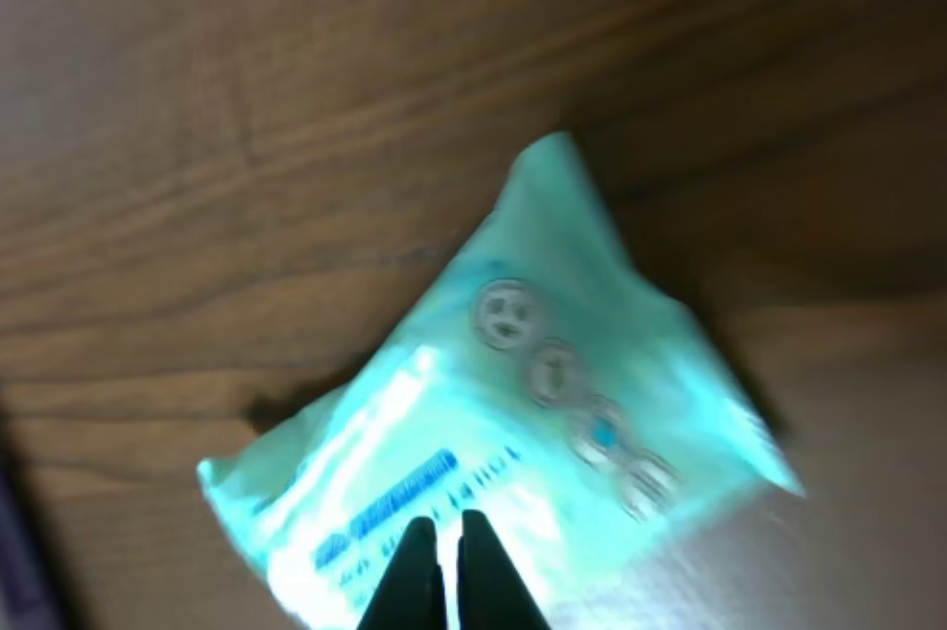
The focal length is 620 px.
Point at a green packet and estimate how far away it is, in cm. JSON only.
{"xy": [545, 408], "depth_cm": 12.2}
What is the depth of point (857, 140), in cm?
12.4
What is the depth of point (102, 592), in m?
0.21
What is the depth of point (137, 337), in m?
0.19
